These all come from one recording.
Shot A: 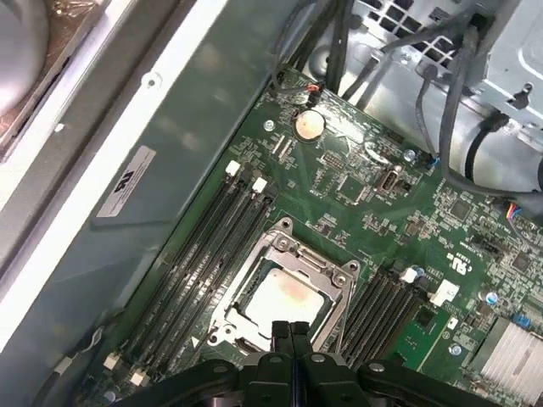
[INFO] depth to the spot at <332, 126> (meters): 0.236
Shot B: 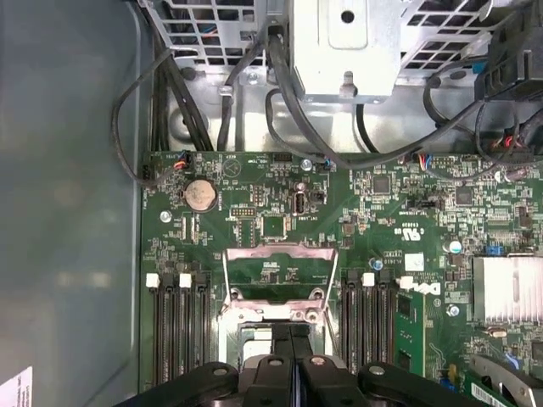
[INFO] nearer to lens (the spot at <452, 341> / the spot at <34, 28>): spot at <34, 28>
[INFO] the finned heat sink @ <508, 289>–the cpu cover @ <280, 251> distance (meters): 0.153
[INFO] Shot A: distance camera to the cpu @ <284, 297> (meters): 0.225
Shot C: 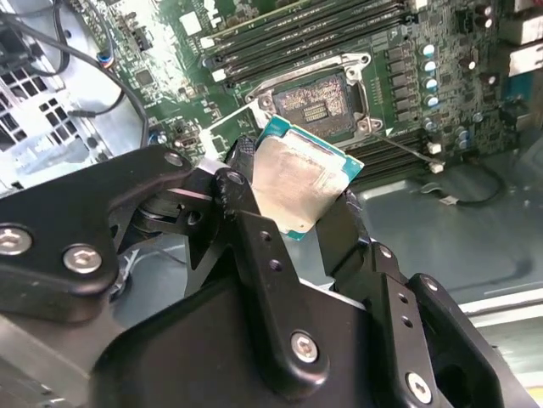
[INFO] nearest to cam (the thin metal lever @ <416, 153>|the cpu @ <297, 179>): cpu
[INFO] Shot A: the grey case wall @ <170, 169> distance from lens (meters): 0.162
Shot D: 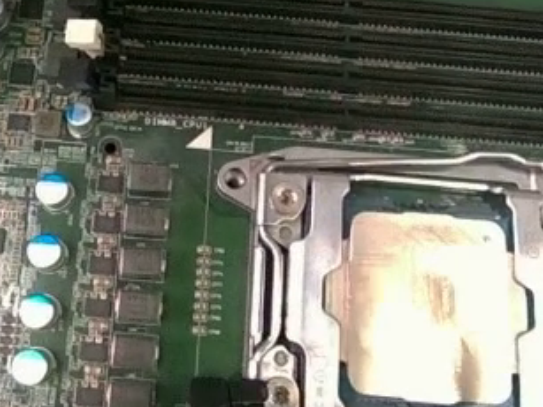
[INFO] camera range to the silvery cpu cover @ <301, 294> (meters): 0.171
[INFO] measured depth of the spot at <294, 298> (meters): 0.171
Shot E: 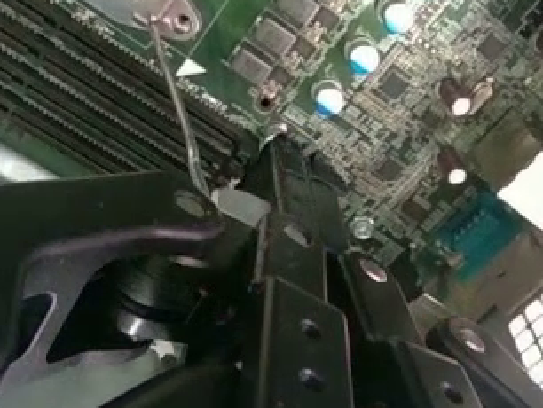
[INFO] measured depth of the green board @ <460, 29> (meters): 0.195
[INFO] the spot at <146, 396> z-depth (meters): 0.077
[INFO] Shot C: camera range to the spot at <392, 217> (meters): 0.291
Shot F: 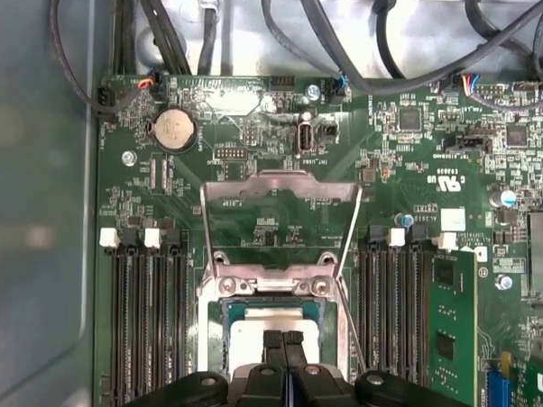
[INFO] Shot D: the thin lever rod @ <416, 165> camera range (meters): 0.186
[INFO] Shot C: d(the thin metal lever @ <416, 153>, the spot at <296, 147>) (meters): 0.201
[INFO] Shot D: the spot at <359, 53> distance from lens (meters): 0.189
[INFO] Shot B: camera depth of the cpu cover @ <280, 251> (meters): 0.216
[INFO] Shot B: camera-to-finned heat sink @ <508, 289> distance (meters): 0.220
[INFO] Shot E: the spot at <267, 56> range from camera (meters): 0.197
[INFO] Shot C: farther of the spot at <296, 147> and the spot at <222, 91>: spot at <222, 91>
